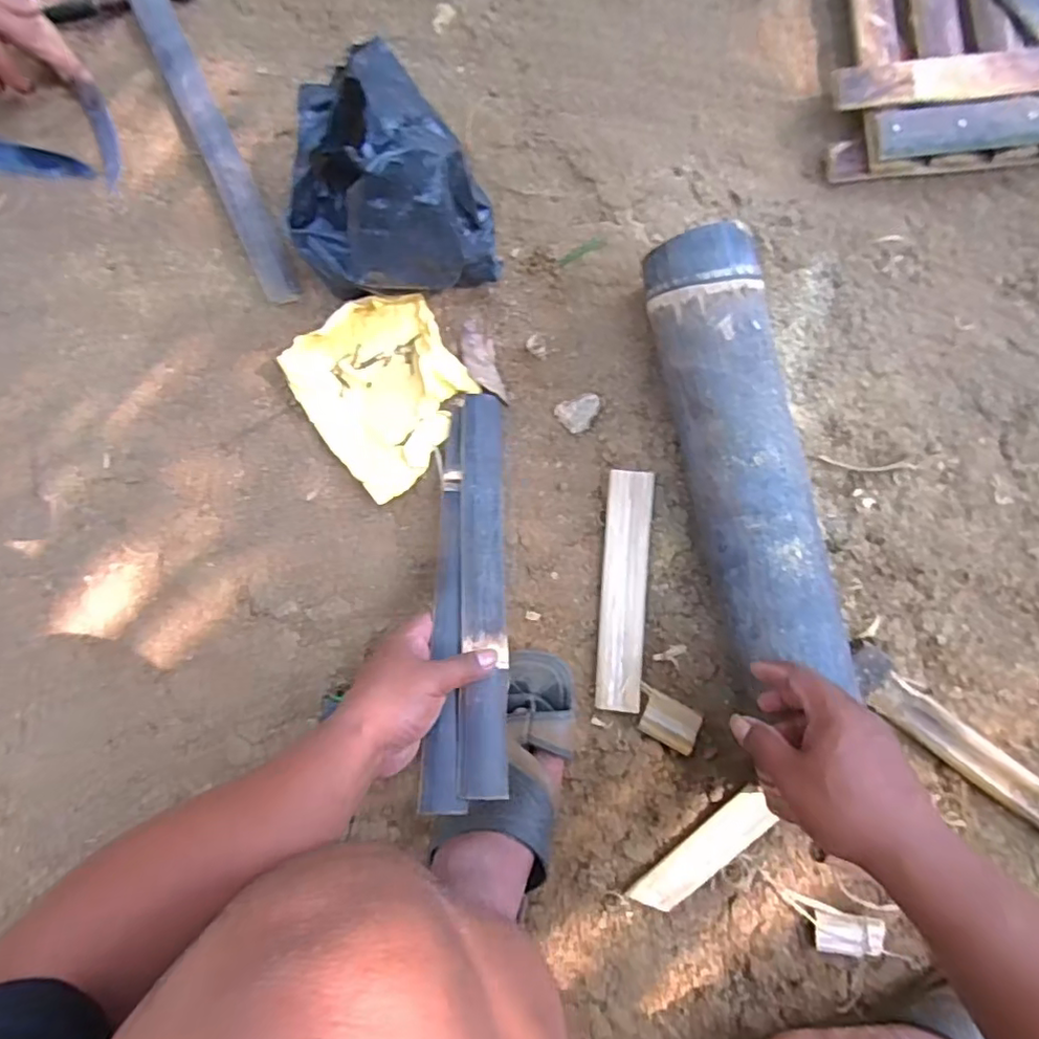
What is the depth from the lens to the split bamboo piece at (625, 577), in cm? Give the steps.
Opposite edges: (631, 470), (616, 713)
Real size across the line of sight: about 21.8 cm
Apparent size = sqrt((631 - 616)^2 + (713 - 470)^2) = 243 px
Focal length: about 630 px
Distance = focal length * real size / apparent size = 630 * 21.8 / 243 = 56.5 cm
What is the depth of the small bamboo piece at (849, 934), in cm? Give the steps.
Opposite edges: (812, 923), (885, 933)
Real size across the line of sight: about 6.3 cm
Apparent size = sqrt((885 - 812)^2 + (933 - 923)^2) = 74 px
Distance = focal length * real size / apparent size = 630 * 6.3 / 74 = 53.6 cm
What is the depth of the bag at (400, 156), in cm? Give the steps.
Opposite edges: (379, 38), (379, 293)
Real size across the line of sight: about 22.0 cm
Apparent size = 293 - 38 = 255 px
Distance = focal length * real size / apparent size = 630 * 22.0 / 255 = 54.4 cm
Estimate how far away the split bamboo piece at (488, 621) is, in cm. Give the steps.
Opposite edges: (485, 391), (482, 802)
Real size across the line of sight: about 34.8 cm
Apparent size = sqrt((485 - 482)^2 + (802 - 391)^2) = 411 px
Distance = focal length * real size / apparent size = 630 * 34.8 / 411 = 53.3 cm
